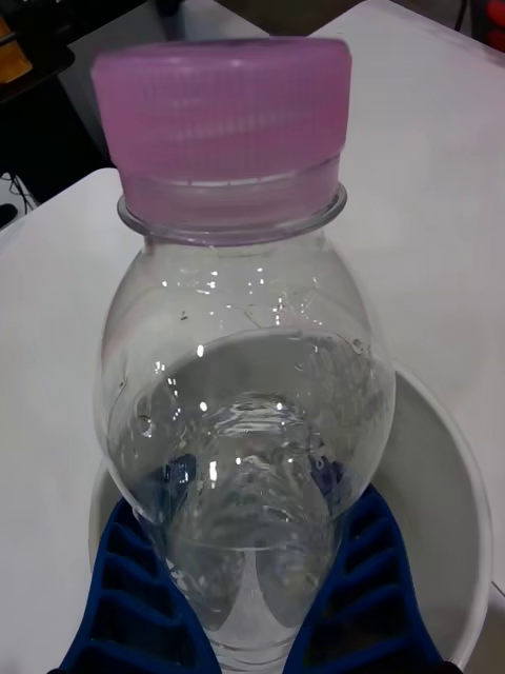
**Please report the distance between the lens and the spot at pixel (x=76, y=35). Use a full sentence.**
In this image, the depth of the spot at pixel (x=76, y=35) is roughly 0.958m.

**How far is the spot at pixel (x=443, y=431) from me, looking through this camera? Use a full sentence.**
The spot at pixel (x=443, y=431) appears at a camera distance of 0.221m.

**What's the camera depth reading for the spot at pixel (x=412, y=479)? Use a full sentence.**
The image puts the spot at pixel (x=412, y=479) at a depth of 0.260m.

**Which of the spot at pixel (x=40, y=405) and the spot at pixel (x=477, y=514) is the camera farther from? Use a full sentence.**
For the spot at pixel (x=40, y=405) versus the spot at pixel (x=477, y=514), the deeper object is the spot at pixel (x=40, y=405).

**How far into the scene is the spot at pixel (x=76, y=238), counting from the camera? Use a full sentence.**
From the lens, the spot at pixel (x=76, y=238) is about 0.629m away.

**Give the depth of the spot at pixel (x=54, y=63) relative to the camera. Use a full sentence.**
The camera sees the spot at pixel (x=54, y=63) at a depth of 0.868m.

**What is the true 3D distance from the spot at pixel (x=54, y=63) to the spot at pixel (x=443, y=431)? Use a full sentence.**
Going straight from the spot at pixel (x=54, y=63) to the spot at pixel (x=443, y=431) covers 1.045m.

